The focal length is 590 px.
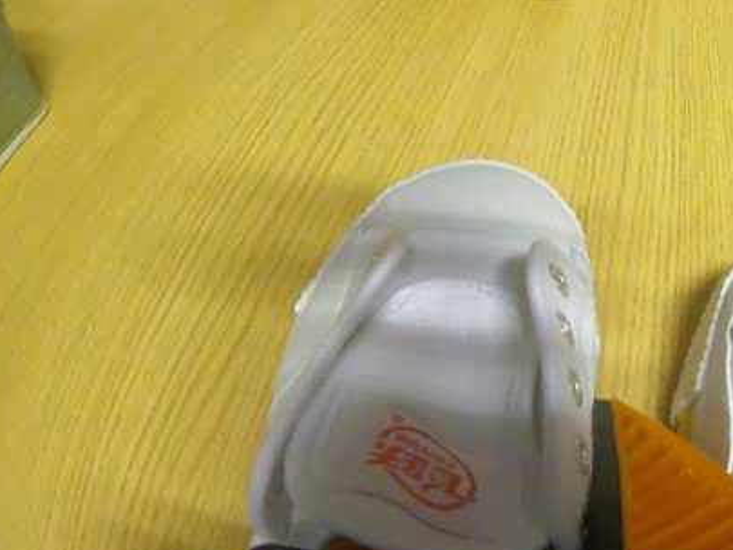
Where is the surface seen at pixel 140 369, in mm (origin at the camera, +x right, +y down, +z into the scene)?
(-87, 42, 209)

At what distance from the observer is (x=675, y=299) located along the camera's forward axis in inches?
7.50

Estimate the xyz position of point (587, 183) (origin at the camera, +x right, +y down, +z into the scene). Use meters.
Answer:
(0.088, -0.042, 0.224)

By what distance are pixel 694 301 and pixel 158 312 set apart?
19.9 centimetres

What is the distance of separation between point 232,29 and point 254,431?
260mm

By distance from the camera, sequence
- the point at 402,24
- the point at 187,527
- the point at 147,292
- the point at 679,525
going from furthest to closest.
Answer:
the point at 402,24, the point at 147,292, the point at 187,527, the point at 679,525

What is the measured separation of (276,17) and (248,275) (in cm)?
20.0

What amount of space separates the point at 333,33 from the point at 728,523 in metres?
0.314

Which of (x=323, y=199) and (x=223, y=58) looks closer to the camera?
(x=323, y=199)

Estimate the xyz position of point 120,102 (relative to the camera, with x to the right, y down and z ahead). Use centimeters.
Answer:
(-14.5, -9.8, 30.1)

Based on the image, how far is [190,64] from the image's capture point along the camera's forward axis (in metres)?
0.309

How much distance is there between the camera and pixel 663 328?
0.609ft

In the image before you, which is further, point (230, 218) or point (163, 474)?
point (230, 218)

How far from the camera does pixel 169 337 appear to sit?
0.214m

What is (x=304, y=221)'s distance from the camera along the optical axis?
0.771 feet

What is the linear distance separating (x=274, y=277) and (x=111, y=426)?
92mm

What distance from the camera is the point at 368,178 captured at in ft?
0.794

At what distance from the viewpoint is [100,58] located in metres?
0.329

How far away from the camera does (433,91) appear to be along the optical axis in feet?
0.879

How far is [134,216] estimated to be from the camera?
0.824 feet

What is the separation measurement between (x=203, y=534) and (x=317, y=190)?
0.157 meters

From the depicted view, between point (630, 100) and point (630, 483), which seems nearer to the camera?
point (630, 483)

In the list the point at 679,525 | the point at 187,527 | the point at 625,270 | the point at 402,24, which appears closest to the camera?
the point at 679,525
